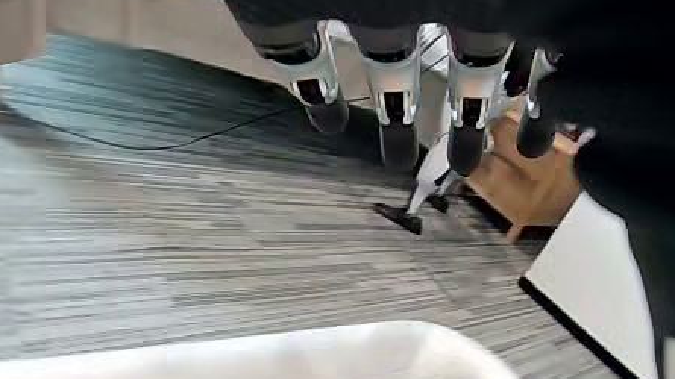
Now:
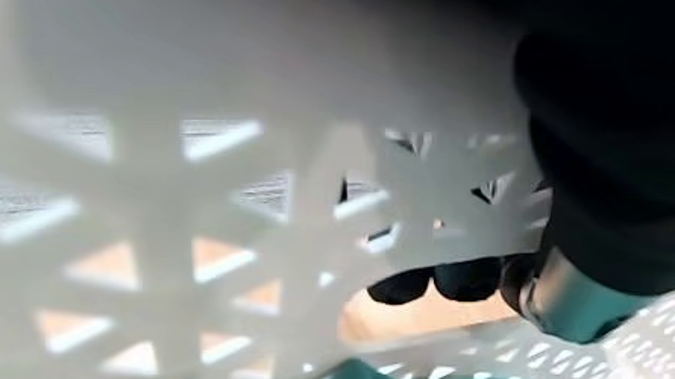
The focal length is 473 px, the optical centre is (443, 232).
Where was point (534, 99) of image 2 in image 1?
moved
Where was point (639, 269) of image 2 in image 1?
on the gripper
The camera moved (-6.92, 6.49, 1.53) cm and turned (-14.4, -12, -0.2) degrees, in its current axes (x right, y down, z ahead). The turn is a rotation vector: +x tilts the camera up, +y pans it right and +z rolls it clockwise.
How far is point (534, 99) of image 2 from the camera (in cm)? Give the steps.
Same point in image 1: it moved, so can't triangulate
Estimated depth ≈ 7.1 cm
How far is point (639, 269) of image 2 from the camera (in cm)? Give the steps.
Same point in image 1: it moves with the camera, so can't triangulate
Estimated depth ≈ 8.7 cm
